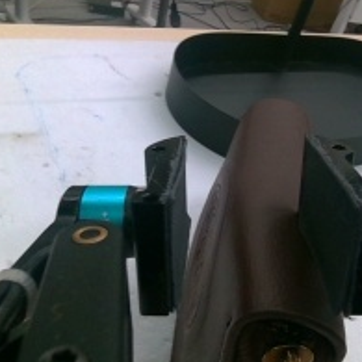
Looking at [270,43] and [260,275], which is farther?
[270,43]

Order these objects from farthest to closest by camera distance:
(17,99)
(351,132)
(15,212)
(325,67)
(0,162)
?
1. (325,67)
2. (351,132)
3. (17,99)
4. (0,162)
5. (15,212)

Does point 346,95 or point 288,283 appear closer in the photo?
point 288,283

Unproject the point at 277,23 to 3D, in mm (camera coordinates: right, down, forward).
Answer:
(658, -1073, 2660)

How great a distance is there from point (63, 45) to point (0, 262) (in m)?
0.217

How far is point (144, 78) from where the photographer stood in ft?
1.052

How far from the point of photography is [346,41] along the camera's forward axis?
16.09 inches

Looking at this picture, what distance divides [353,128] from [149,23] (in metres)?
1.794

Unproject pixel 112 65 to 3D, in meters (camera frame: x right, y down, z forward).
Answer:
(-0.055, -0.093, 0.325)

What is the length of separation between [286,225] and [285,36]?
0.314 meters

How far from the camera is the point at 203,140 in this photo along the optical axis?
266mm

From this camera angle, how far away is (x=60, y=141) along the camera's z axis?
0.796ft

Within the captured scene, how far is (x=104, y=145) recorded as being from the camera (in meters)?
0.249

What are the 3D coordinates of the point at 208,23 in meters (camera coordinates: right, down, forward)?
(0.168, -0.936, 2.350)

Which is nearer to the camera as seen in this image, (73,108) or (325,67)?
(73,108)

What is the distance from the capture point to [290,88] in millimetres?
359

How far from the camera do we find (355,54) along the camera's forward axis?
0.419 m

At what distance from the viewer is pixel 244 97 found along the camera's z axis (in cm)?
32.8

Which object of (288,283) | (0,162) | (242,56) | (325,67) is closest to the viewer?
(288,283)

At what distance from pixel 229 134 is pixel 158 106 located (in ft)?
0.221

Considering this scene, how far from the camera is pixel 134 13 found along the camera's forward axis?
6.599 ft

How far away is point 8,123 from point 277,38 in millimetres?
248

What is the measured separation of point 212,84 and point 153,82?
4.9 centimetres
